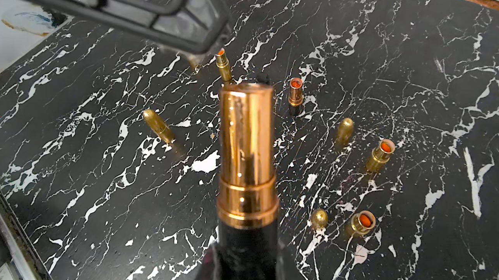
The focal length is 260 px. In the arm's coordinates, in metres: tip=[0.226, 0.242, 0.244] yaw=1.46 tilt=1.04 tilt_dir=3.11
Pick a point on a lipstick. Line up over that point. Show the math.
Lipstick: pixel (248, 156)
Spot straight below the gripper: (253, 257)
Error right in the image ≈ 0.004 m
Error up in the image ≈ 0.019 m
Image right, in the arm's axes = (cos(yaw), sin(yaw)) = (cos(1.46), sin(1.46)) = (0.111, 0.994)
Image up, in the arm's axes = (-sin(yaw), cos(yaw)) = (-0.994, 0.111)
Move = error right × image right + error up × image up = 0.004 × (0.111, 0.994) + 0.019 × (-0.994, 0.111) = (-0.018, 0.006) m
New position = tip + move = (0.226, 0.242) + (-0.018, 0.006) = (0.208, 0.248) m
Length of the move = √((-0.018)² + 0.006²) = 0.019 m
Lined up to begin with (within 0.02 m)? 0.019 < 0.02, so yes
